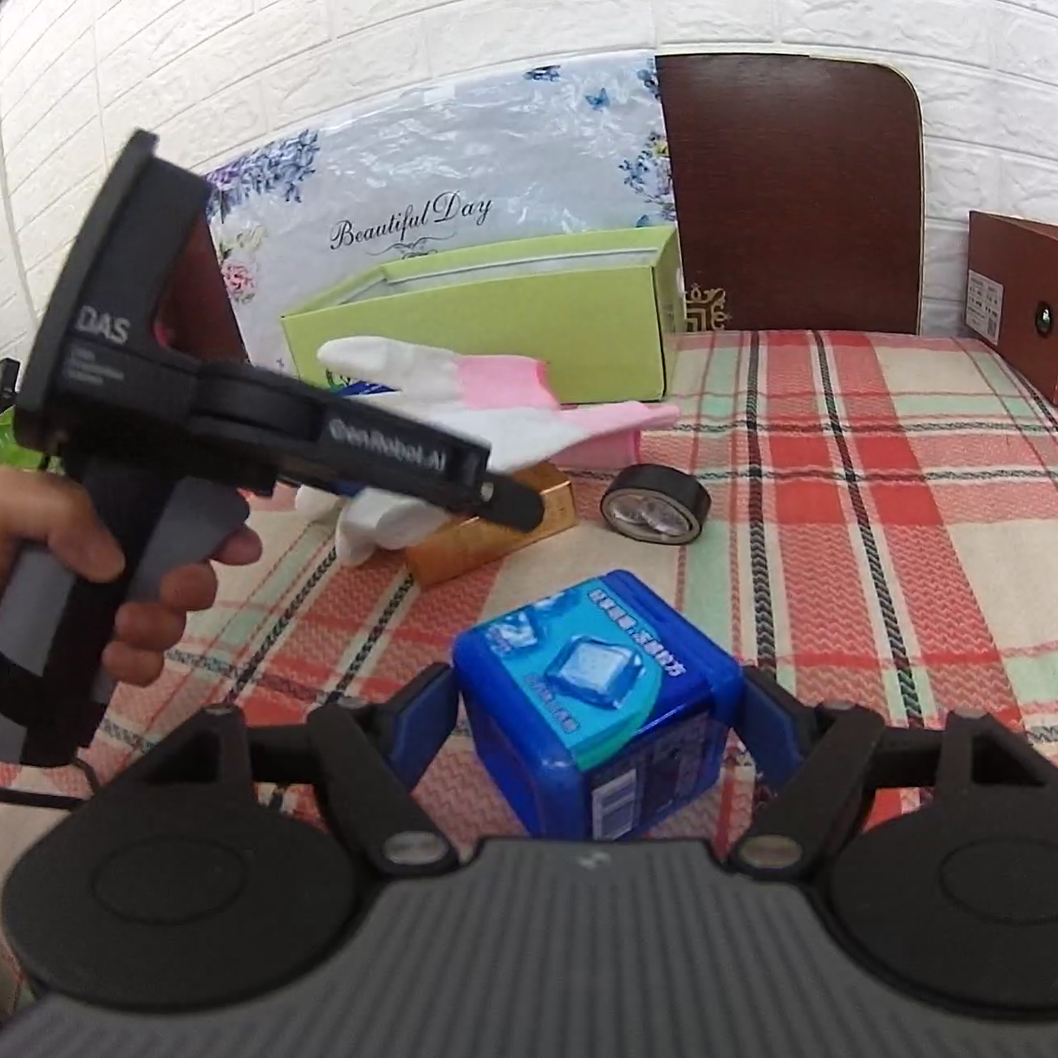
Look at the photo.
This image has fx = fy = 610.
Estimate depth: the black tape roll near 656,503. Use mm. approx. 259mm
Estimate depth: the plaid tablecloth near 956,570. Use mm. approx. 224mm
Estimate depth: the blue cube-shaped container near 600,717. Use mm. approx. 107mm
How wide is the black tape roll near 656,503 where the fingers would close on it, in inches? approx. 1.8in
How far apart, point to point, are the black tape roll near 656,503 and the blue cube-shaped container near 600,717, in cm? approx. 16.1cm
